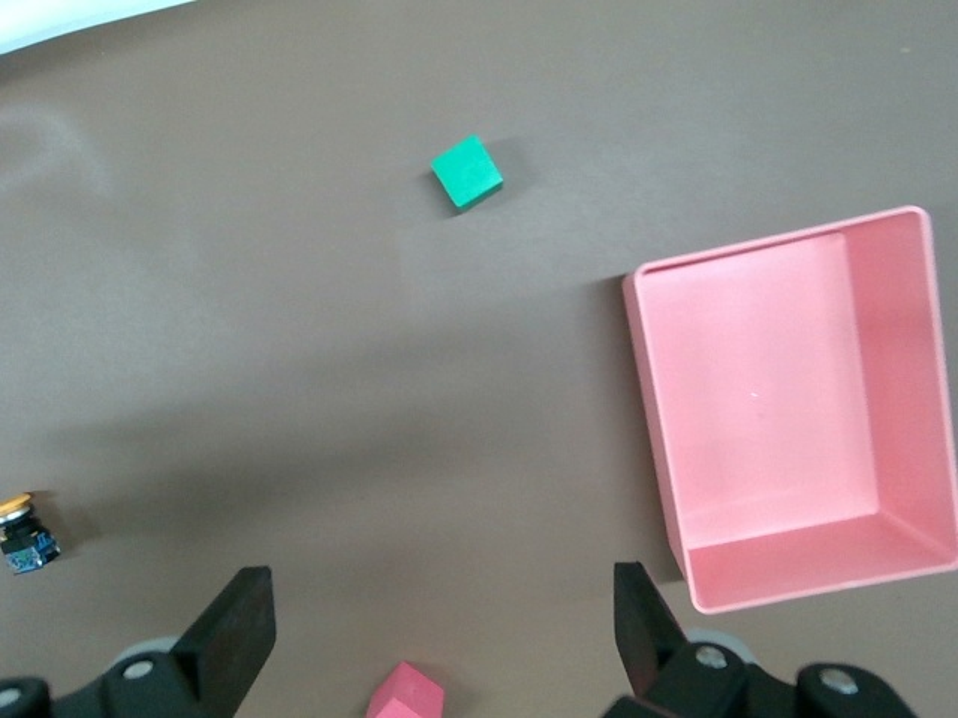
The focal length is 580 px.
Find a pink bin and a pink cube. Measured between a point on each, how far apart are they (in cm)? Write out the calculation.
Pink bin: at (789, 352), depth ≈ 58.3 cm
Pink cube: at (407, 694), depth ≈ 60.5 cm
Offset in the image plane ≈ 53.1 cm
Depth offset = 60.5 - 58.3 = 2.2 cm
Total distance = √(offset in the image plane² + depth offset²) = √(53.1² + 2.2²) = 53.1 cm
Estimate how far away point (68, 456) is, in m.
0.623
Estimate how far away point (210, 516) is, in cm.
63.0
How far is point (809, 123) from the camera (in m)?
0.549
